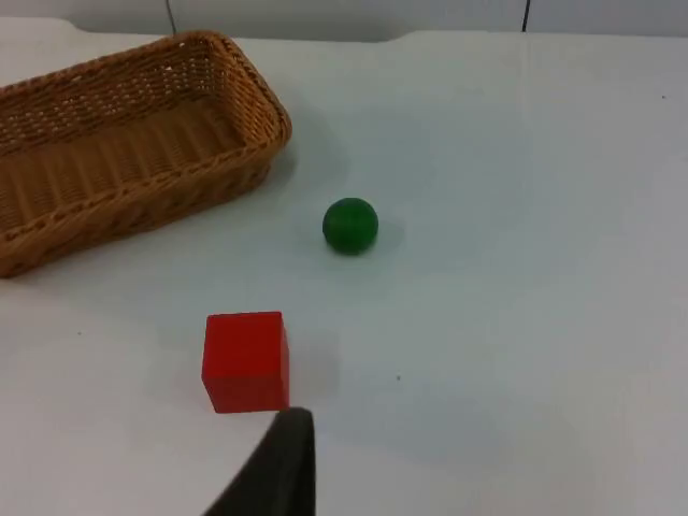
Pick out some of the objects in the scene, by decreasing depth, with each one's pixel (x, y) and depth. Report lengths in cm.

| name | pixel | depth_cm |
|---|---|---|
| brown wicker basket | [149, 137] | 60.8 |
| green ball | [349, 226] | 49.2 |
| red cube | [245, 363] | 40.0 |

